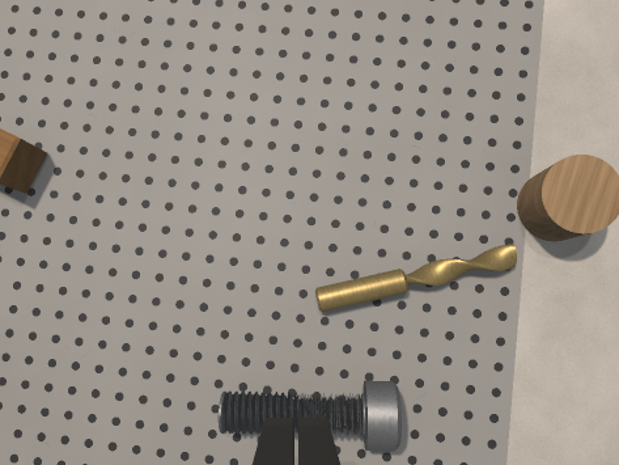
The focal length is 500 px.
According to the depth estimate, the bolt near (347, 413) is 8.7 inches from the camera.
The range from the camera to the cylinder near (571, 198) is 8.9 inches.
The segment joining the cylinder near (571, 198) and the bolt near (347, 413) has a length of 5.5 inches.
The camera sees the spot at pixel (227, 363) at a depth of 9.8 inches.
